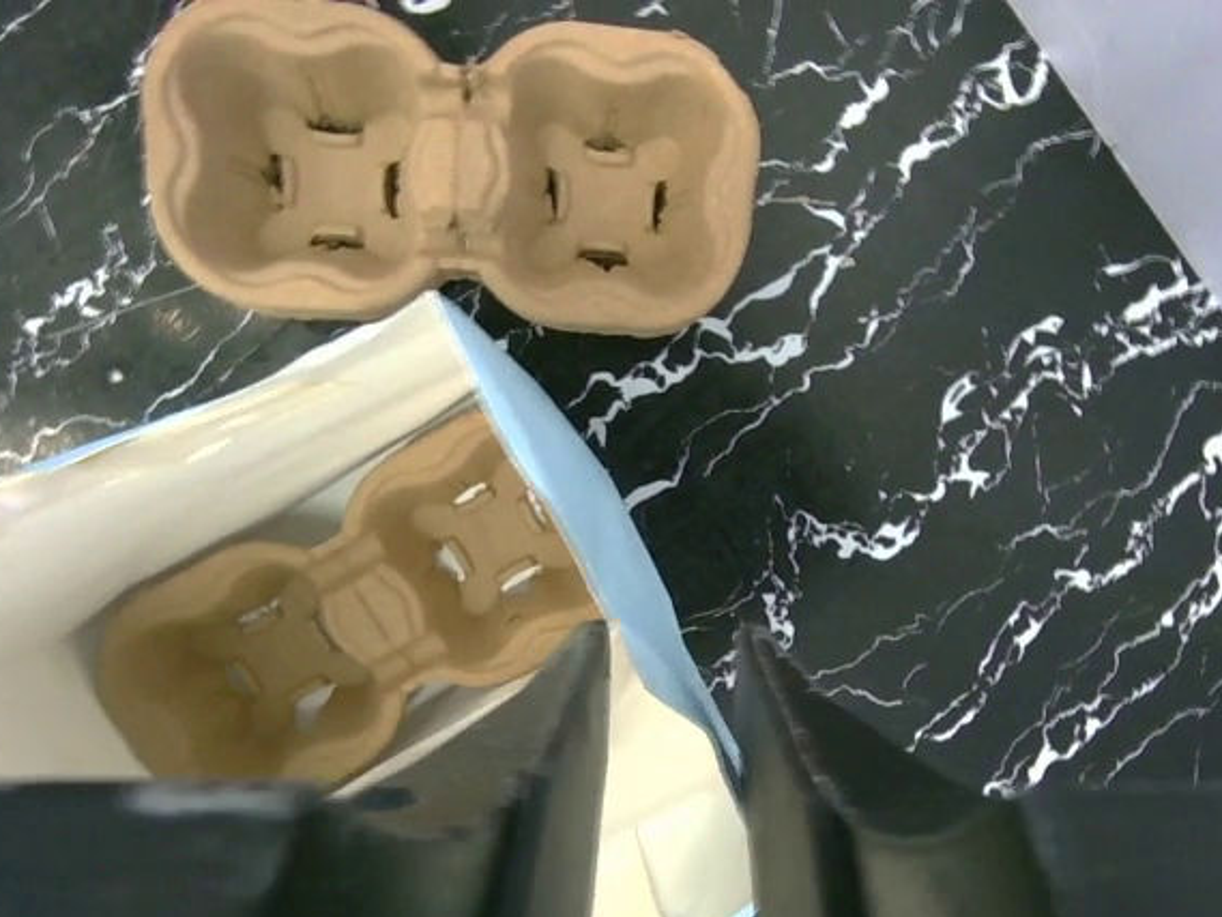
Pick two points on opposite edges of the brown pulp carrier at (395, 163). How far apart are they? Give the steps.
Real span ≈ 21.4 cm
Opposite edges: (148, 151), (755, 182)
Span in the image = sqrt((755 - 148)^2 + (182 - 151)^2) = 608 px
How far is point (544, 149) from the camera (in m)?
0.334
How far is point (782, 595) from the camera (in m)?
0.412
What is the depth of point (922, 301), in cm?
40.2
